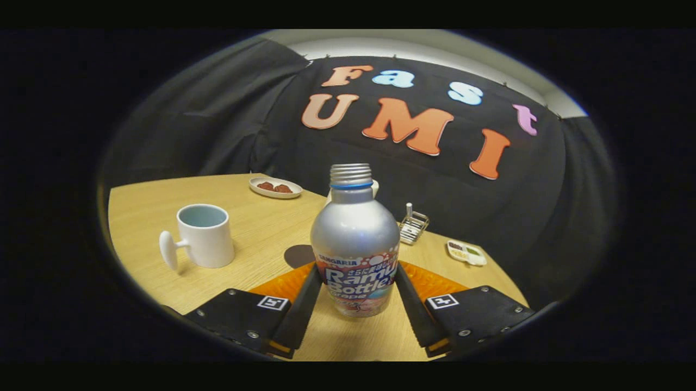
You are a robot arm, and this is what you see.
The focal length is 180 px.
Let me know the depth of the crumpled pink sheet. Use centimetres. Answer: not visible
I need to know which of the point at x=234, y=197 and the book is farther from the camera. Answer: book not found
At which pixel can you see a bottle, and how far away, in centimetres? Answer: x=355, y=238, 10.1 cm
